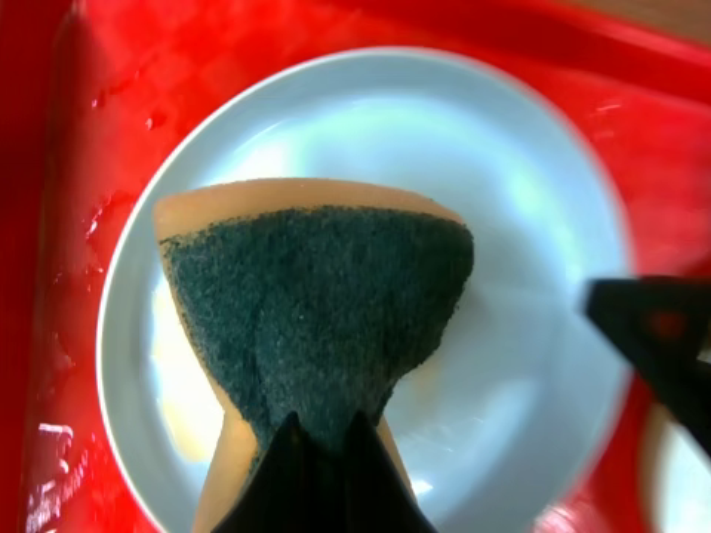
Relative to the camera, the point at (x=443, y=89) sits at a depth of 16 cm.
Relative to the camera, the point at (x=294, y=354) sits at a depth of 8 cm.
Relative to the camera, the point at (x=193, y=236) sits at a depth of 8 cm.
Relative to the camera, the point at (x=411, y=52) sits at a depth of 15 cm.
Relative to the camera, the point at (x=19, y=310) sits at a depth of 14 cm.
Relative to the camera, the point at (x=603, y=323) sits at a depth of 19 cm.
